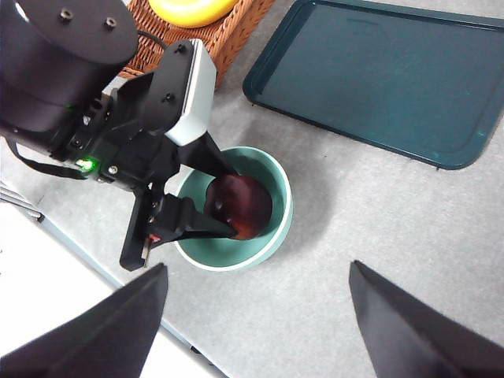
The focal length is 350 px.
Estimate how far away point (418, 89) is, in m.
0.352
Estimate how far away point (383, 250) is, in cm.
31.0
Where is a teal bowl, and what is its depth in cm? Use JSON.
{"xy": [217, 255], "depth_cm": 32.9}
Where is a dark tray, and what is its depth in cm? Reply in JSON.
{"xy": [399, 79], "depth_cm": 36.5}
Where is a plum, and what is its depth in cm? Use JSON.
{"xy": [239, 201], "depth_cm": 29.9}
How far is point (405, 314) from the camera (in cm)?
8.5
